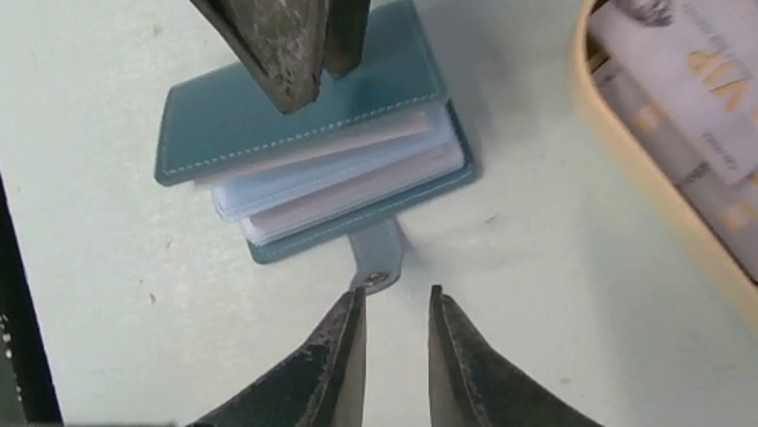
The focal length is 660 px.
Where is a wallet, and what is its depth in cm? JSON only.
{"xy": [313, 173], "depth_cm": 24.8}
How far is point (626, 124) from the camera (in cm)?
25.6
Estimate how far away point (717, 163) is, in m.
0.25
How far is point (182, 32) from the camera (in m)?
0.29
